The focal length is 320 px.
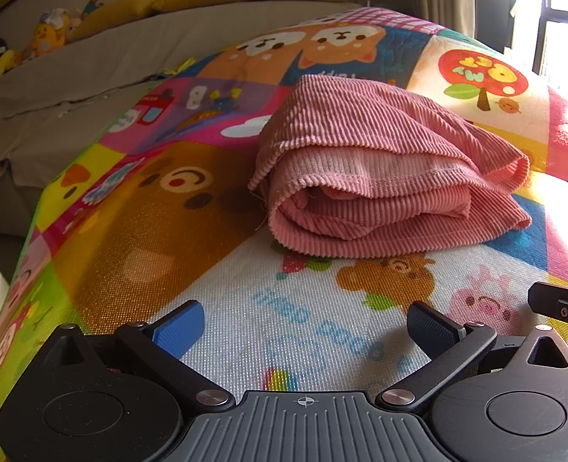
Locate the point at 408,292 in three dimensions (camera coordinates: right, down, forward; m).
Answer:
(0.069, 0.035, 0.165)

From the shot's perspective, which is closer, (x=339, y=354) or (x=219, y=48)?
(x=339, y=354)

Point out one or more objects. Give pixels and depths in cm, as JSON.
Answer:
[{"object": "pink ribbed garment", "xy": [383, 170], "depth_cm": 18.8}, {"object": "beige sheet", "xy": [92, 63], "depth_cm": 108.2}, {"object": "colourful cartoon mat", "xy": [143, 237], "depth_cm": 20.9}]

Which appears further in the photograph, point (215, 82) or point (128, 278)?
point (215, 82)

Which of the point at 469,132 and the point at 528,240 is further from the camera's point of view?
the point at 469,132

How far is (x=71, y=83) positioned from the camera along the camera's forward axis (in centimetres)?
111.6

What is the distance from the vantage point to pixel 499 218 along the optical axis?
198 mm

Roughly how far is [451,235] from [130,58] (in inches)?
53.89

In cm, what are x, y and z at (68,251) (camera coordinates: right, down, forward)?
(-18.2, 1.7, 22.0)

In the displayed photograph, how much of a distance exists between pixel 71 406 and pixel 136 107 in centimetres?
66.4

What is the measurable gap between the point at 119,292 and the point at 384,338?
15.2 cm

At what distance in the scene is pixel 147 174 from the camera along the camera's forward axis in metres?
0.292

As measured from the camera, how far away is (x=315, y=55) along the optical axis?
0.448 meters

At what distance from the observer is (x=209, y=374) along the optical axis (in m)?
0.134

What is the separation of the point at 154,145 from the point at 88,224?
0.236 metres

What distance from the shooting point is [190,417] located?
0.204ft

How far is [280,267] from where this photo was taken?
0.187 meters

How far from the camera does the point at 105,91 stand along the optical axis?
111.6 centimetres
